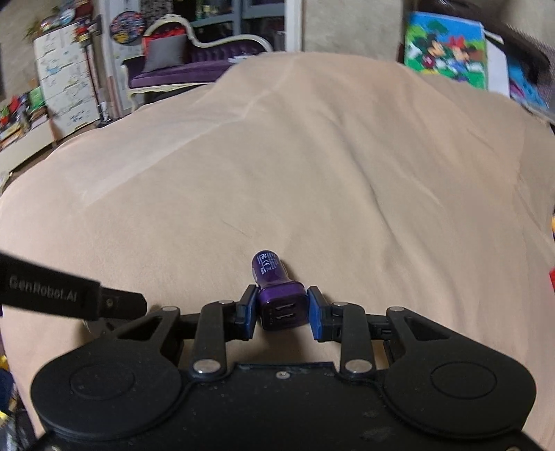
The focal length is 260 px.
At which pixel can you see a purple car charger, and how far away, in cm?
(279, 298), 11.5 cm

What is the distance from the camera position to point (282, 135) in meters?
0.333

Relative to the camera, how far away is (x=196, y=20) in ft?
5.573

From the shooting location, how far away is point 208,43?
1720 mm

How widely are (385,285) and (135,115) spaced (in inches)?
31.28

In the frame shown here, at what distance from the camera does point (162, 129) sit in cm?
45.0

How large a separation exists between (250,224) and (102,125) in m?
2.523

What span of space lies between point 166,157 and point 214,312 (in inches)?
12.01

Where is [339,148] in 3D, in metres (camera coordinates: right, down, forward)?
(0.066, -0.097, 0.293)

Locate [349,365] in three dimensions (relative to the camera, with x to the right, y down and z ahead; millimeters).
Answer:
(16, 33, 56)

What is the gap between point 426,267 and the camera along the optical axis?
0.177 m

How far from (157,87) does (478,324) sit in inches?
84.47

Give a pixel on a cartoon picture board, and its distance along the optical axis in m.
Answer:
(447,49), 0.483 m

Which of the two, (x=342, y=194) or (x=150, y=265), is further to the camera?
(x=342, y=194)

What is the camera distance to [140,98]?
6.390 feet

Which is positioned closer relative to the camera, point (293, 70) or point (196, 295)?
point (196, 295)

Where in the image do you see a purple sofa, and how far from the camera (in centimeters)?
[194,66], 145.1 centimeters

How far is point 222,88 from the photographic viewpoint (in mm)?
564

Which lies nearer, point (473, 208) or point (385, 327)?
point (385, 327)

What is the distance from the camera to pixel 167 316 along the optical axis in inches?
3.20
